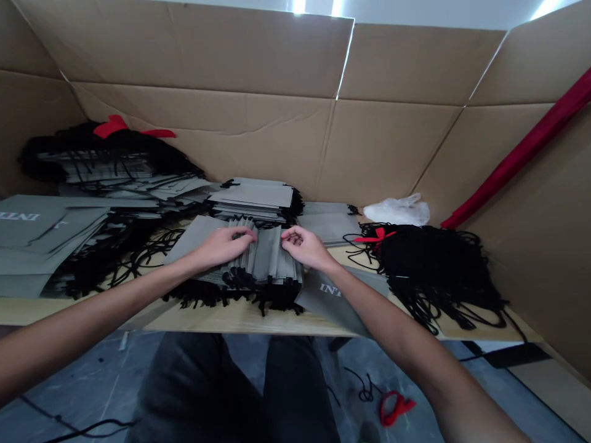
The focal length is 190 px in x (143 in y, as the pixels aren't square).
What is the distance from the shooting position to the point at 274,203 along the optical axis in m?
0.484

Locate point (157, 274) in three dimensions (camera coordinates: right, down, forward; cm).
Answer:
(-18.1, 9.3, 24.7)

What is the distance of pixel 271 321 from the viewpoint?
341 millimetres

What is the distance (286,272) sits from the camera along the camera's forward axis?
0.352 m

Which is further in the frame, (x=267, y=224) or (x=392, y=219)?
(x=392, y=219)

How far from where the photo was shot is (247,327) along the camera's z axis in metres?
0.329

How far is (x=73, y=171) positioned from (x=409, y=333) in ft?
2.649

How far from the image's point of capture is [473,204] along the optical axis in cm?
47.3

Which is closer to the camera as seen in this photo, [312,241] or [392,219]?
[312,241]

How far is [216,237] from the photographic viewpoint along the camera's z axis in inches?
12.14

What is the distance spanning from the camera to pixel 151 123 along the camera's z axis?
0.568 metres

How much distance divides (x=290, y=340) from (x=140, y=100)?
0.980 metres

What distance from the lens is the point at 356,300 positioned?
33.2 cm

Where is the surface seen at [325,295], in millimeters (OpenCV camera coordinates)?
(59, 196, 386)

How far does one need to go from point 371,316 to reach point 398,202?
500 millimetres

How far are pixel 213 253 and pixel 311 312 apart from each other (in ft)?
0.761

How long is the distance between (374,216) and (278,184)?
378mm

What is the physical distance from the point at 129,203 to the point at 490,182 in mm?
833

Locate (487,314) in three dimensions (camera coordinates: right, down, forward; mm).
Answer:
(367, 237, 376)

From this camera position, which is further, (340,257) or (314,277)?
(340,257)

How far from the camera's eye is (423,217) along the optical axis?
2.140 feet

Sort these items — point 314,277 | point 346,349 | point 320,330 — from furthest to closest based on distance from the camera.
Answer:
1. point 346,349
2. point 314,277
3. point 320,330

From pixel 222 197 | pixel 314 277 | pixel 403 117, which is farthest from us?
pixel 403 117
